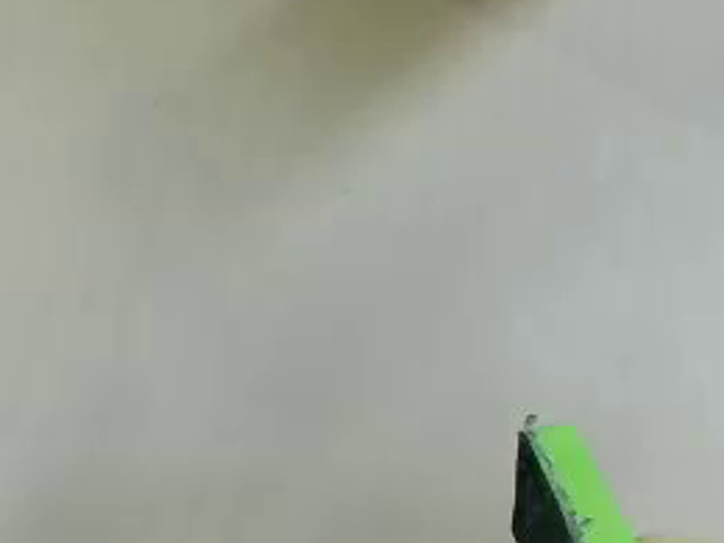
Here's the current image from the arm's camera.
Prompt: what is distance of the spot at pixel (160, 296) to the camera
(in meters)
Response: 0.246 m

Prompt: the depth at the spot at pixel (625, 413)? (in meters)
Response: 0.246 m

Prompt: Let me know the depth of the spot at pixel (666, 343). (in meters)
Response: 0.246 m

